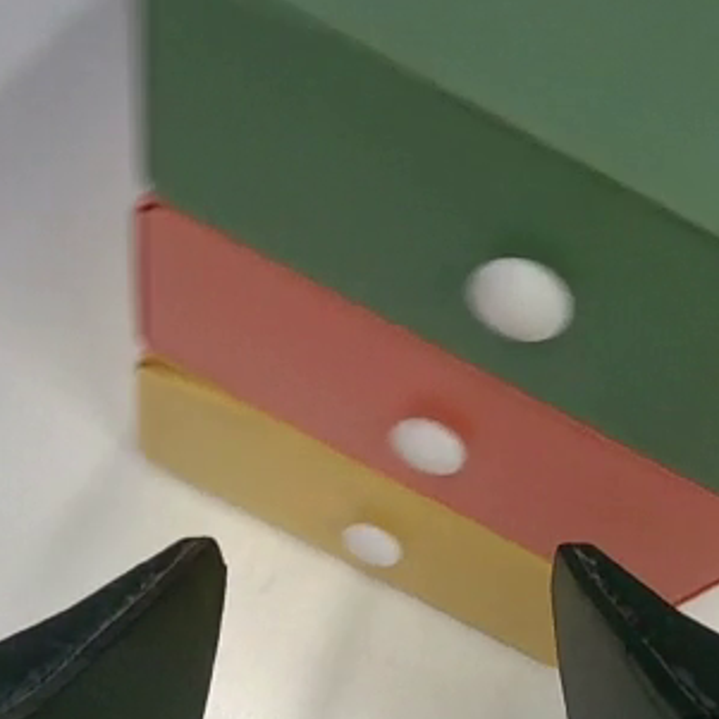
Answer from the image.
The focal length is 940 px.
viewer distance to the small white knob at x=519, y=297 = 8 inches
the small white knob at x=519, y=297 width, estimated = 1 inch
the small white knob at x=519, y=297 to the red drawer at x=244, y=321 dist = 3 inches
